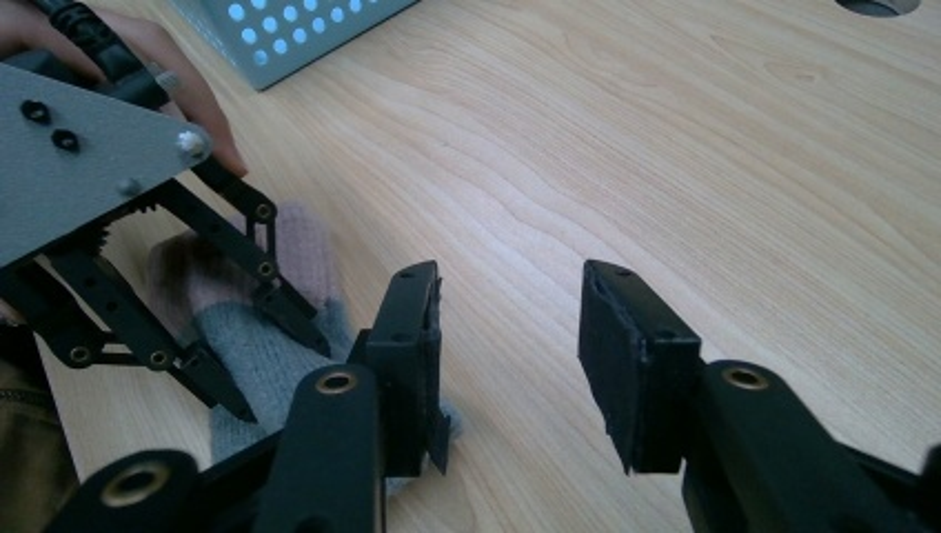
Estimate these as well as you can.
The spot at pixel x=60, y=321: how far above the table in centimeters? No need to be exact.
7 cm
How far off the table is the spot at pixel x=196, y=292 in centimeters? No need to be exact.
3 cm
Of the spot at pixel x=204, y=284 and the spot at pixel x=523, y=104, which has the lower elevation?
the spot at pixel x=523, y=104
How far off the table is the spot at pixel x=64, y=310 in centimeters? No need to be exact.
7 cm
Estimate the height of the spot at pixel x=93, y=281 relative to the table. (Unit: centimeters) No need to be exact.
8 cm
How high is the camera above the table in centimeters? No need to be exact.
20 cm
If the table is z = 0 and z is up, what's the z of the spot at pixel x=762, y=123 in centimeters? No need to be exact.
0 cm
